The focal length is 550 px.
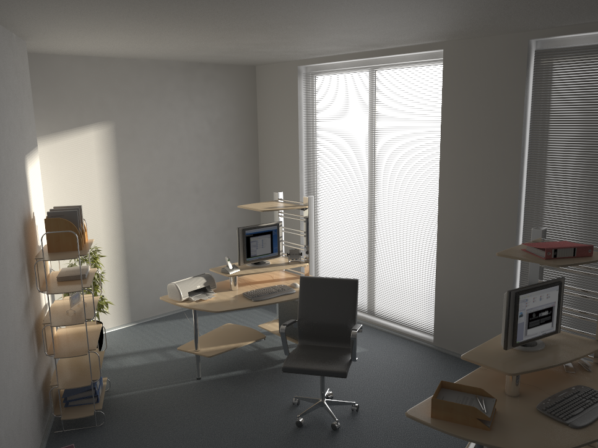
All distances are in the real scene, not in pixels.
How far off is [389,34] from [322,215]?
2.64 m

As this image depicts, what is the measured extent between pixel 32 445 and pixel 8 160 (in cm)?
196

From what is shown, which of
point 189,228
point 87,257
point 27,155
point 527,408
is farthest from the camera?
point 189,228

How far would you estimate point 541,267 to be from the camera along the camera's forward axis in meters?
3.80

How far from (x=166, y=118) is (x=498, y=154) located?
3665mm

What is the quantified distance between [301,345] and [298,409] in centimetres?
52

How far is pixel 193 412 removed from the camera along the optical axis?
14.6 ft

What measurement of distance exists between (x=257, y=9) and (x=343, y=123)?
9.61 ft

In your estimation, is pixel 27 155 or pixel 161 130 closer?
pixel 27 155

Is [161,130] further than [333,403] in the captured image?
Yes

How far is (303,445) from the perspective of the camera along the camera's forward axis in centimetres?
397

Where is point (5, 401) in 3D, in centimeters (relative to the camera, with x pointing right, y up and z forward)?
(-172, -104, 321)

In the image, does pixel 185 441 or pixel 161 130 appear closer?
pixel 185 441

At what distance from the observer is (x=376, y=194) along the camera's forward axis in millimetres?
6122

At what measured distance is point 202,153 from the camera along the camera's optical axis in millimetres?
6718

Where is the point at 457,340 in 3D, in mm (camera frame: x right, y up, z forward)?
(1557, -1142, 5375)

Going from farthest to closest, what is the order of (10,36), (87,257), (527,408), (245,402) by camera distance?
(87,257)
(245,402)
(10,36)
(527,408)

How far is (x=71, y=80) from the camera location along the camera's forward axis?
5.58 metres

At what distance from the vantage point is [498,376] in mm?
3424

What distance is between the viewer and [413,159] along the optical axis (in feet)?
18.7

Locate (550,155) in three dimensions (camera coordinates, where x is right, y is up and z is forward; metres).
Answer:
(2.07, 0.57, 4.53)

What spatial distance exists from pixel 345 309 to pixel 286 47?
2563 mm

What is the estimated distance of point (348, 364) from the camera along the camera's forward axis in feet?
13.3
